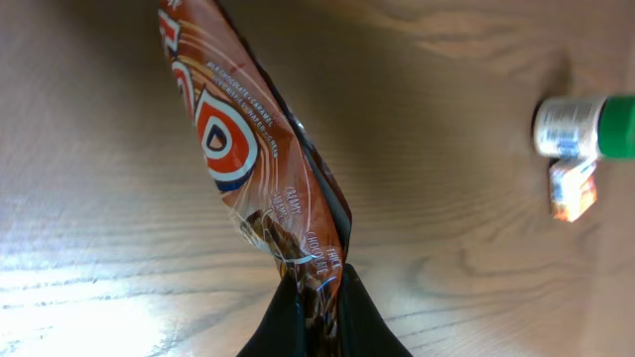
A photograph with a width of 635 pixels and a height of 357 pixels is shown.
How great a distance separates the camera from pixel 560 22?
37.5cm

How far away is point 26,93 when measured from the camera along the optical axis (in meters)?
0.14

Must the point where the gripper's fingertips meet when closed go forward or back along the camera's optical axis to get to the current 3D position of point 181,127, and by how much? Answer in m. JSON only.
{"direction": "forward", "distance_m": 0.081}

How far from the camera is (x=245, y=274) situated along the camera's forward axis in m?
0.21

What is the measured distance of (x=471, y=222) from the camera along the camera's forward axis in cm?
32.7

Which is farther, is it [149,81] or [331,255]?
[149,81]

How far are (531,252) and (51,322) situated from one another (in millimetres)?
469

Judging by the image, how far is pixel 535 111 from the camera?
14.49 inches

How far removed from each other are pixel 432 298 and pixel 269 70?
25.4 cm

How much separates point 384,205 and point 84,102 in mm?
207

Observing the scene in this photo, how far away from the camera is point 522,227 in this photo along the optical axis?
15.00 inches

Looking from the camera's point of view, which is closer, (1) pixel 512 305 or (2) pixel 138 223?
(2) pixel 138 223

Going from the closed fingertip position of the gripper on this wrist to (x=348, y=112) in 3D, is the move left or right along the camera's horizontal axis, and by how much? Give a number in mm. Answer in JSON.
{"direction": "right", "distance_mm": 25}

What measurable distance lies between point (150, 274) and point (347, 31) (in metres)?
0.20

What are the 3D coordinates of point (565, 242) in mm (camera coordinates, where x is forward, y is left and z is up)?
(448, -352, -92)

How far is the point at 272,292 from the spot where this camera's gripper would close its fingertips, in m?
0.13

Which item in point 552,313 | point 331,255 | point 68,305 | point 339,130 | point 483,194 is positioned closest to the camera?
point 331,255

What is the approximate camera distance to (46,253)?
0.15 m

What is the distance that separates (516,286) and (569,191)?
0.435 ft

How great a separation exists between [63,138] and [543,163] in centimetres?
46.5

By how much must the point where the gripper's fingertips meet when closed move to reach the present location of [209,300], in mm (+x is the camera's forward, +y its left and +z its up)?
(101, 64, -41)

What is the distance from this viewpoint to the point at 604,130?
31.1cm

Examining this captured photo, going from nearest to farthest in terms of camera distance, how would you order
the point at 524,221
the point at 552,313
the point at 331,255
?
the point at 331,255
the point at 524,221
the point at 552,313

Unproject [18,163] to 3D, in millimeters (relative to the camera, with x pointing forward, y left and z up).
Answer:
(143, 133, 6)

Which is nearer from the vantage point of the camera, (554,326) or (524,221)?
(524,221)

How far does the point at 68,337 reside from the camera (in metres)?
0.16

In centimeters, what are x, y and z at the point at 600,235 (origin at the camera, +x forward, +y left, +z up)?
(51.4, -46.1, -9.4)
